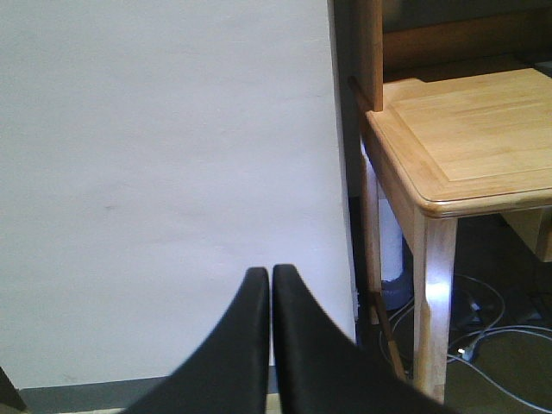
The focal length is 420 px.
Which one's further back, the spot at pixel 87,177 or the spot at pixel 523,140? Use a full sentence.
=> For the spot at pixel 87,177 versus the spot at pixel 523,140, the deeper object is the spot at pixel 87,177.
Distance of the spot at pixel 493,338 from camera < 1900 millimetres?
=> Yes
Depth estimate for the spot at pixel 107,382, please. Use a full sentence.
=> Judging by eye, the spot at pixel 107,382 is 1112 millimetres from the camera.
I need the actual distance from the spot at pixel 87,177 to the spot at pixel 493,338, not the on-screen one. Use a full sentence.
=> The straight-line distance between the spot at pixel 87,177 and the spot at pixel 493,338 is 1141 millimetres.
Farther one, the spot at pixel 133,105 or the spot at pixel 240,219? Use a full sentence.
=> Measured from the camera, the farther of the spot at pixel 133,105 and the spot at pixel 240,219 is the spot at pixel 240,219.
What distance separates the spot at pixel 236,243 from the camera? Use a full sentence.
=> Looking through the camera, the spot at pixel 236,243 is about 891 millimetres away.
